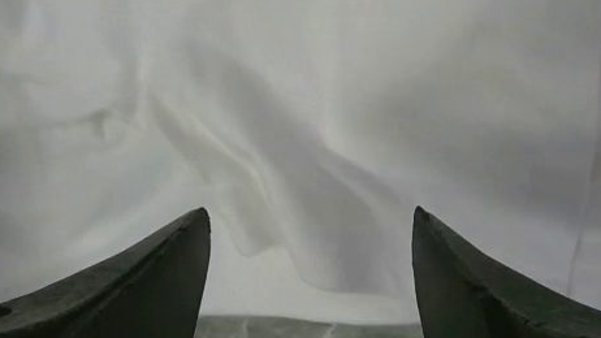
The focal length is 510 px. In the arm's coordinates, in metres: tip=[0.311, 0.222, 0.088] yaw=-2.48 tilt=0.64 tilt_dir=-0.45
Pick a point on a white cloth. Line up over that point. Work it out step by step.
White cloth: at (329, 46)
Spot straight below the gripper: (367, 156)
Gap right in the image: about -0.015 m
Gap up in the image: about 0.044 m
Image right, in the arm's axes = (cos(yaw), sin(yaw)) = (cos(-2.48), sin(-2.48)) = (-0.789, -0.614)
Image up, in the arm's axes = (-sin(yaw), cos(yaw)) = (0.614, -0.789)
Move = gap right * image right + gap up * image up = -0.015 * (-0.789, -0.614) + 0.044 * (0.614, -0.789) = (0.039, -0.026) m
New position = tip + move = (0.311, 0.222) + (0.039, -0.026) = (0.350, 0.196) m
Distance to move = sqrt(0.039^2 + (-0.026)^2) = 0.047 m
Lined up to begin with (within 0.02 m)? 0.047 >= 0.02, so no
